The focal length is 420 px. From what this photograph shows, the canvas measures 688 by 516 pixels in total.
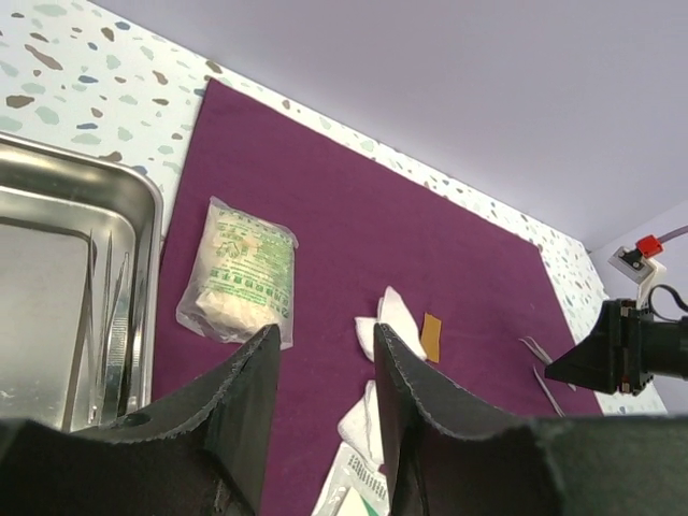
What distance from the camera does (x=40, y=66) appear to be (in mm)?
349

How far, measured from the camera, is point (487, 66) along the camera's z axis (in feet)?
1.77

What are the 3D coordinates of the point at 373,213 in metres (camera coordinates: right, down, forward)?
(0.028, -0.059, 0.512)

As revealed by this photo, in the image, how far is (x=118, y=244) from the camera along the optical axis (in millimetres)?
308

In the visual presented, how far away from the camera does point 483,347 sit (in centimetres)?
49.9

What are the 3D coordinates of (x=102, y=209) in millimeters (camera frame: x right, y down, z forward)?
(-187, -40, 313)

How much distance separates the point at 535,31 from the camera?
506 millimetres

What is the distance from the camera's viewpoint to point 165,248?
12.81 inches

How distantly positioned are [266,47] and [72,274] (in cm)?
34.7

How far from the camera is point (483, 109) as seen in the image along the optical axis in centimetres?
59.8

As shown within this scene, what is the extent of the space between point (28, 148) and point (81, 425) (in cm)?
17.5

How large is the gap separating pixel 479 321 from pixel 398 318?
0.15 meters

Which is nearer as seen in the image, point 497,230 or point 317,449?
point 317,449

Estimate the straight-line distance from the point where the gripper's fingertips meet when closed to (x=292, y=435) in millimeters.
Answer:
191

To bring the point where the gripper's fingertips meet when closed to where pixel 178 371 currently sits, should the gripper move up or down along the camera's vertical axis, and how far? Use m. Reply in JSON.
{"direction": "down", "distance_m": 0.050}

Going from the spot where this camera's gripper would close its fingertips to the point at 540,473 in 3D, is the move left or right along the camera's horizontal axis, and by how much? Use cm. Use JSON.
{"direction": "right", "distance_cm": 2.3}

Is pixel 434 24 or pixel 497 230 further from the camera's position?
pixel 497 230

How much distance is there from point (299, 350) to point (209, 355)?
0.08m

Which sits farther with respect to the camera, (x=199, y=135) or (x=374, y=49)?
(x=374, y=49)

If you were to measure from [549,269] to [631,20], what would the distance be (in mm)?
388

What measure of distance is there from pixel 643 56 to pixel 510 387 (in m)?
0.47

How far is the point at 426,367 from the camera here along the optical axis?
103mm

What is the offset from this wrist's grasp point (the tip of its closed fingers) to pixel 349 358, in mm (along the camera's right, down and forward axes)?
(7, 62, 225)

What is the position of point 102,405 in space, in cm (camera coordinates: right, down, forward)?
(-14.9, 8.7, 24.9)

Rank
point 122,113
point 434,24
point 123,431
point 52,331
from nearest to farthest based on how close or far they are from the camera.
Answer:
point 123,431, point 52,331, point 122,113, point 434,24

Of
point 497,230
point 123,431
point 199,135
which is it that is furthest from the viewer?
point 497,230

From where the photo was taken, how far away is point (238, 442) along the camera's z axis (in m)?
0.09
